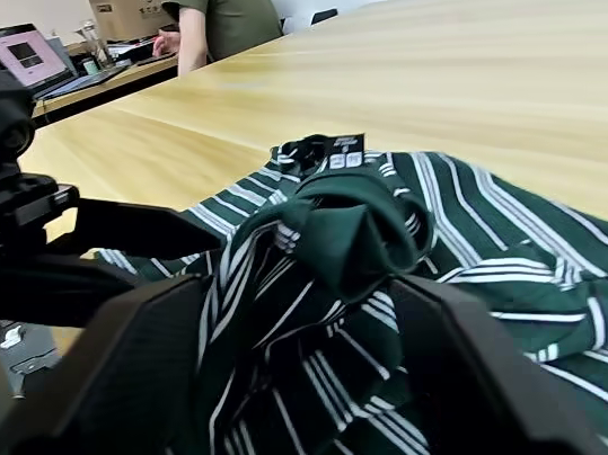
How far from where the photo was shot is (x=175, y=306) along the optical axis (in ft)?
0.27

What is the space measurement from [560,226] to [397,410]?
12.6 cm

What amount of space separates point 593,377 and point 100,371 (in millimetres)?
157

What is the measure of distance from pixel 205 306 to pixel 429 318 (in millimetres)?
92

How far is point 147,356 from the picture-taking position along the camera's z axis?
0.225 feet

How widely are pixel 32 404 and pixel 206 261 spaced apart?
14.3 cm

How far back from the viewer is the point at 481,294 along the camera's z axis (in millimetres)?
154

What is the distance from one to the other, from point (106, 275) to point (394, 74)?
420mm

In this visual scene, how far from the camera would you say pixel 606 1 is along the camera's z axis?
46.2cm

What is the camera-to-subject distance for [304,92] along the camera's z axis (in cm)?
48.7

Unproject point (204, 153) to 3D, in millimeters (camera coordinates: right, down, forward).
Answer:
(-114, -84, 397)

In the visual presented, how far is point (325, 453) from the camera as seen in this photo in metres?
0.12

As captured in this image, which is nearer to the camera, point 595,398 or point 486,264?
point 595,398

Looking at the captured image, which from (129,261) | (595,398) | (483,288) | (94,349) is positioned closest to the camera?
(94,349)

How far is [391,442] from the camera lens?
118 millimetres

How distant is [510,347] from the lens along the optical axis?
6.3cm

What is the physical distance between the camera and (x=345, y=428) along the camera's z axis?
0.403 feet

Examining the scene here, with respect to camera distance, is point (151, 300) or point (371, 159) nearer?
point (151, 300)

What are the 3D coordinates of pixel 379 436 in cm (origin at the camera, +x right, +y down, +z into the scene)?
(2.7, 7.6, 12.0)

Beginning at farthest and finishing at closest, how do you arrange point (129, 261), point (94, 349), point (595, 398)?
point (129, 261), point (595, 398), point (94, 349)

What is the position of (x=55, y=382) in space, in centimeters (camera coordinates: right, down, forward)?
(-4.1, 2.5, 5.4)

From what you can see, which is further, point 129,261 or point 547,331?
point 129,261

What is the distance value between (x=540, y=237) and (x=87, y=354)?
7.66 inches
